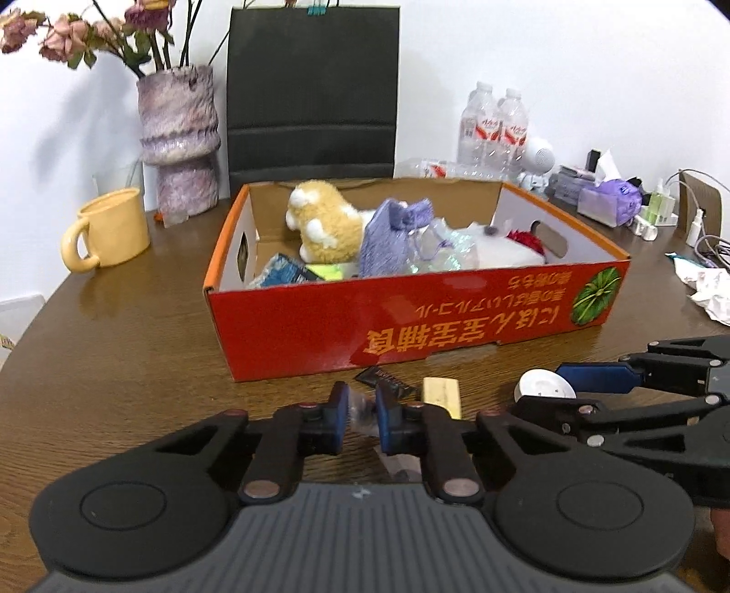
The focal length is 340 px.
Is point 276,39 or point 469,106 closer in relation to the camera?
point 276,39

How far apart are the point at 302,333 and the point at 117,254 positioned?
319 mm

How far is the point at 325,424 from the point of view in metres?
0.097

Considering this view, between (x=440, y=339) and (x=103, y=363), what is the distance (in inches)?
10.11

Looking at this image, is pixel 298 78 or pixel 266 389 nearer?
pixel 266 389

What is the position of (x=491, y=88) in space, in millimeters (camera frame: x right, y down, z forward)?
(242, -414, 518)

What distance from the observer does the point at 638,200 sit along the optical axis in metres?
0.514

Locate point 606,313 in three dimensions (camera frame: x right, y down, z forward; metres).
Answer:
(0.223, 0.006, 0.255)

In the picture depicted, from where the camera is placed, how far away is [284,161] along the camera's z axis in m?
0.459

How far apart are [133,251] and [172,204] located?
0.132 m

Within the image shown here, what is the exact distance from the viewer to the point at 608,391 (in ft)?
0.524

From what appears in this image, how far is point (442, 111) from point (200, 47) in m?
0.463

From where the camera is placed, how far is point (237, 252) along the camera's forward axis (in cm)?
25.0

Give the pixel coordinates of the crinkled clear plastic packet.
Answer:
[360, 408]

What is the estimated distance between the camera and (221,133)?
483 millimetres

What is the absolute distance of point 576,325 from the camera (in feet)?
0.830

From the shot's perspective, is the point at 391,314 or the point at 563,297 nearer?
the point at 391,314

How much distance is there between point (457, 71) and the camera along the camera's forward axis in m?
0.524
